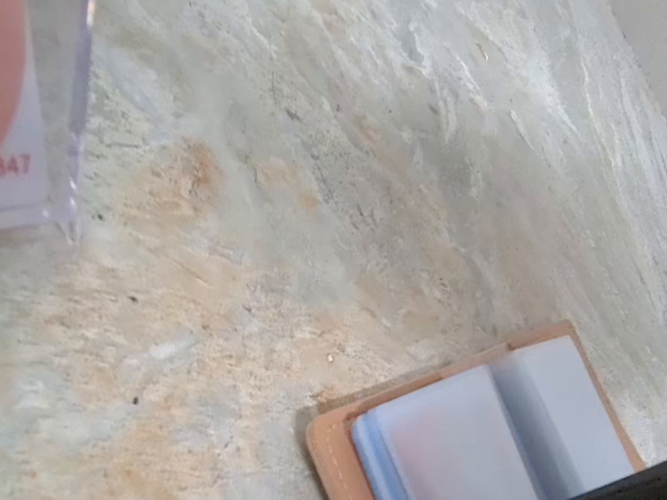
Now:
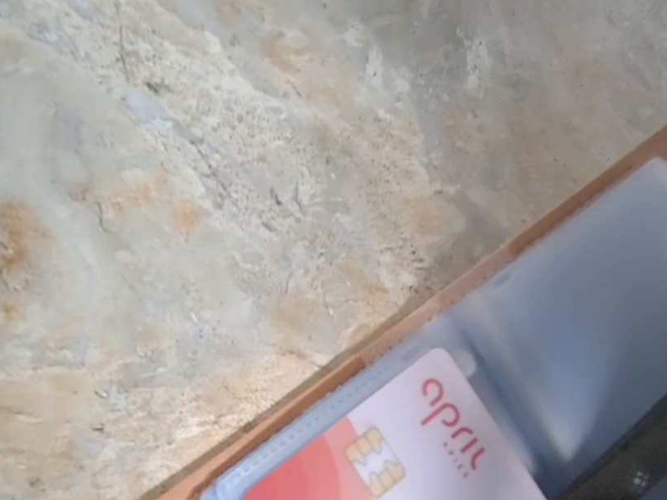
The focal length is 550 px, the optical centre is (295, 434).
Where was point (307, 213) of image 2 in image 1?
[378, 227]
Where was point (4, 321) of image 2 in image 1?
[193, 215]
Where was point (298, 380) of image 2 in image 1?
[366, 335]
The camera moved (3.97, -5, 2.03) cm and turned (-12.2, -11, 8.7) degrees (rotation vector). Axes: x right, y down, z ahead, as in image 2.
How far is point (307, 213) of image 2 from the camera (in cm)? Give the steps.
In image 1: (378, 227)
Lens distortion: small, but non-square pixels can throw off triangulation
Depth: about 12.4 cm
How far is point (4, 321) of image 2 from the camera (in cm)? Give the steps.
In image 1: (193, 215)
Lens distortion: small, but non-square pixels can throw off triangulation
Depth: about 9.4 cm
